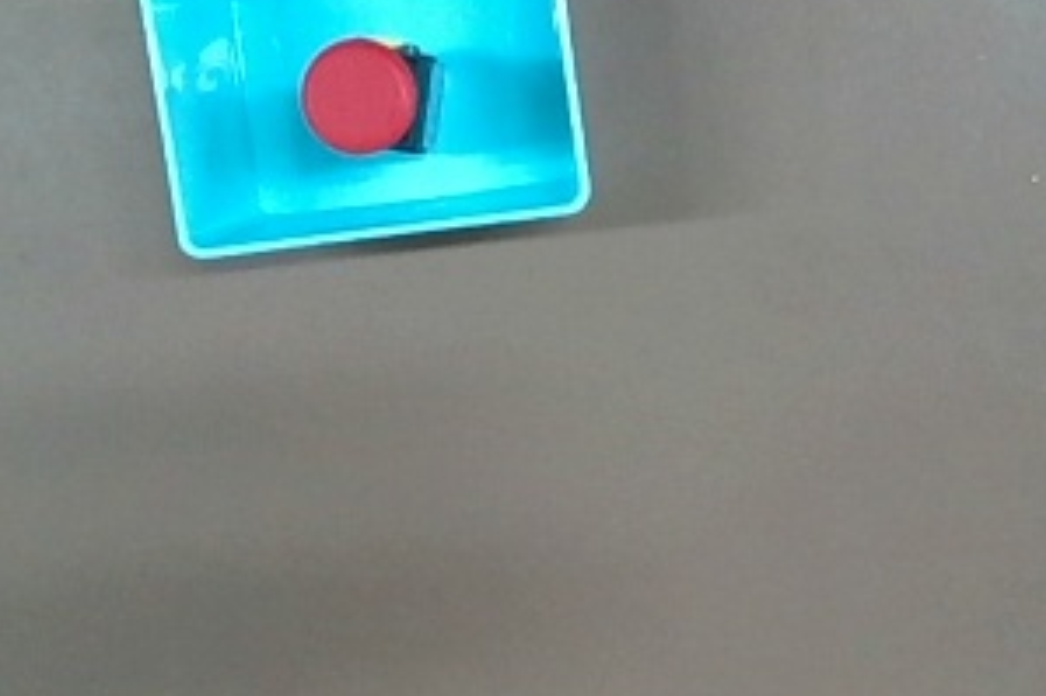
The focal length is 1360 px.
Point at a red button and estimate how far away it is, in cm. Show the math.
Location: (358, 89)
Edge pixels: (302, 96), (418, 96)
Size in pixels = 418 - 302 = 116 px
Actual size ≈ 3.8 cm
Distance from the camera = focal length × actual size / size in pixels = 1360 × 3.8 / 116 = 44.6 cm
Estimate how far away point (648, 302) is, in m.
0.54
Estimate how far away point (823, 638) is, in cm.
54.9
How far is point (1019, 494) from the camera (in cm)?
54.0
